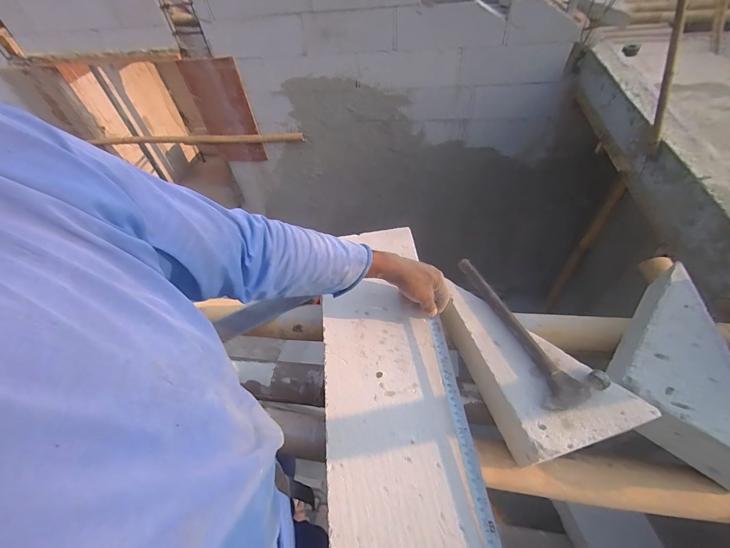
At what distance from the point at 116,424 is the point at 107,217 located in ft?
0.425

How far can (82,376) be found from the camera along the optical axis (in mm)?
145

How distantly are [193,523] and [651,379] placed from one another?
590mm

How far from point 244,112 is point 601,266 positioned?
240.6 cm

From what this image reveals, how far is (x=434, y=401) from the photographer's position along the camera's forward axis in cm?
47.5

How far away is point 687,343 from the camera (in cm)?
49.3

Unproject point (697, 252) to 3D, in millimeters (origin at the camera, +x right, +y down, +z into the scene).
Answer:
(1004, -64, 967)

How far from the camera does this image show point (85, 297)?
165 millimetres

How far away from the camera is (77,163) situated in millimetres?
196

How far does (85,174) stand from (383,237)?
0.537 metres

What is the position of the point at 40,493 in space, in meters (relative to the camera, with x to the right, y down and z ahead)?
(-0.121, 0.082, 0.120)

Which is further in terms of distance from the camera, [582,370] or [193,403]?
[582,370]

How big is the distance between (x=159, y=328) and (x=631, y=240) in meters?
2.144

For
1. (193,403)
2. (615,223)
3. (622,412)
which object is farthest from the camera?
(615,223)

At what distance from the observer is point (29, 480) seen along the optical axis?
118 millimetres

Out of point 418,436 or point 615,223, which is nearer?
point 418,436

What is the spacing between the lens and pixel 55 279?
157 mm

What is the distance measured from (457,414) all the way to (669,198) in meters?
1.224

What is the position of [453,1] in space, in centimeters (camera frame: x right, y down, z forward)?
(43.2, -133.0, 156.5)

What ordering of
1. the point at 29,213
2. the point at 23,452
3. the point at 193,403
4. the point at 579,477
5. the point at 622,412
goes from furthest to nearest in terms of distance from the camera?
the point at 579,477
the point at 622,412
the point at 193,403
the point at 29,213
the point at 23,452

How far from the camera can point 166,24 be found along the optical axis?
1839 millimetres

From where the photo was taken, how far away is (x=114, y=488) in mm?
145
